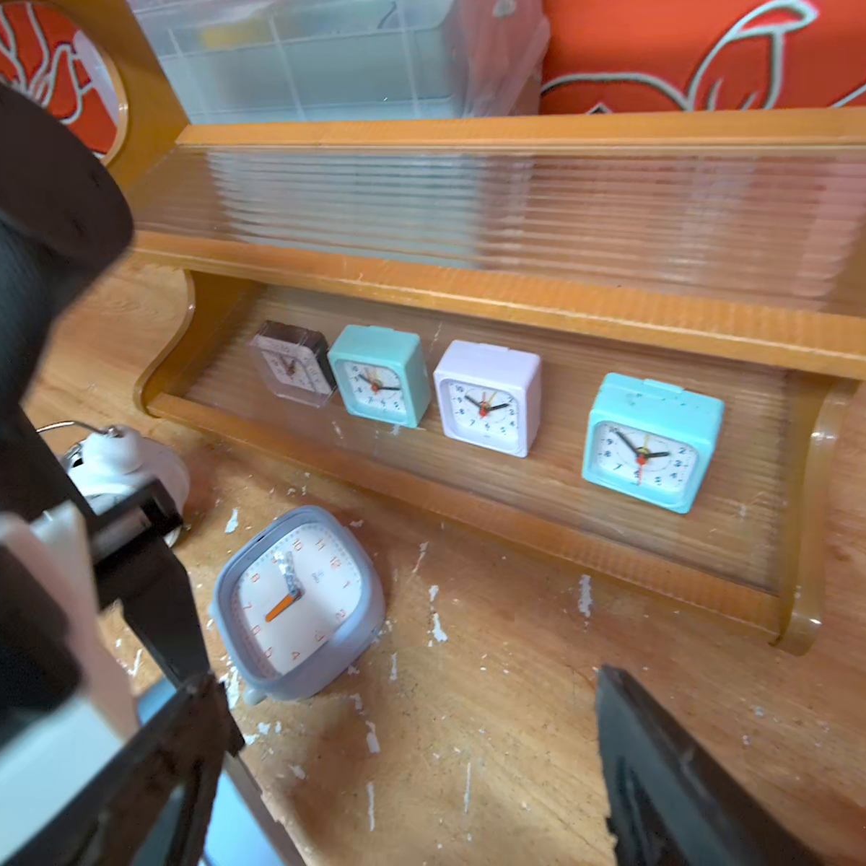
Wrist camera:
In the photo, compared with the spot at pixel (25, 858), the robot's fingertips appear higher.
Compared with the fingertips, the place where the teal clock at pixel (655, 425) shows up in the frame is higher.
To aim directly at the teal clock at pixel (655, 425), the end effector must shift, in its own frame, down.
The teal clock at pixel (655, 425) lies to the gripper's right.
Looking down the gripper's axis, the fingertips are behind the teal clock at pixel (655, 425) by 16.0 cm.
